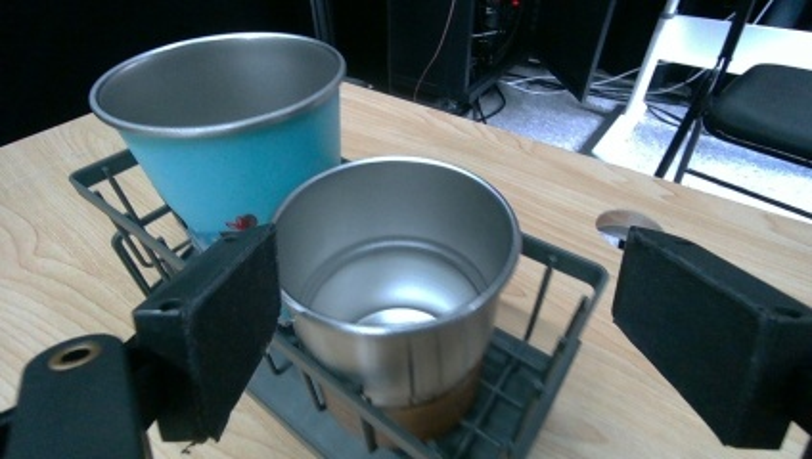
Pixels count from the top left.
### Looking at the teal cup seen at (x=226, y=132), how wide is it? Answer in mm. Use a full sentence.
The estimated width of the teal cup seen at (x=226, y=132) is 83 millimetres.

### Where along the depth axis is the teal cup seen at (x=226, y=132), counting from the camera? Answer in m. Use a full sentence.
Relative to the camera, the teal cup seen at (x=226, y=132) sits at a depth of 0.120 metres.

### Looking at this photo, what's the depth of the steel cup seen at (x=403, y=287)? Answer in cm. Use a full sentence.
The estimated depth of the steel cup seen at (x=403, y=287) from the camera is 18.6 centimetres.

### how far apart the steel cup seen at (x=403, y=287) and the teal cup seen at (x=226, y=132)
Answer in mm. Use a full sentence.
The 3D distance between the steel cup seen at (x=403, y=287) and the teal cup seen at (x=226, y=132) comes to 99 millimetres.

